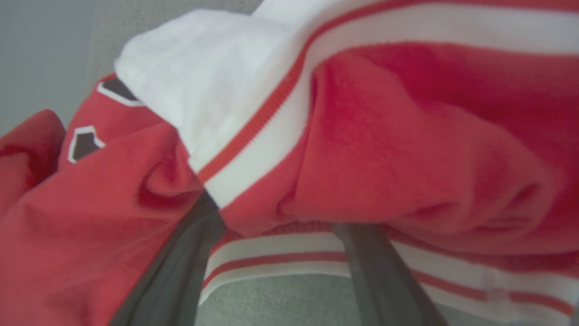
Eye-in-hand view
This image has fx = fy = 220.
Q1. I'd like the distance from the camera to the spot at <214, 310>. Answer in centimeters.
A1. 10.7 centimeters

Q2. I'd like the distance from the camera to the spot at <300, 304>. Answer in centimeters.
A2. 9.0 centimeters

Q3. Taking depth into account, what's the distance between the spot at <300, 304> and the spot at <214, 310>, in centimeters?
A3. 4.6 centimeters

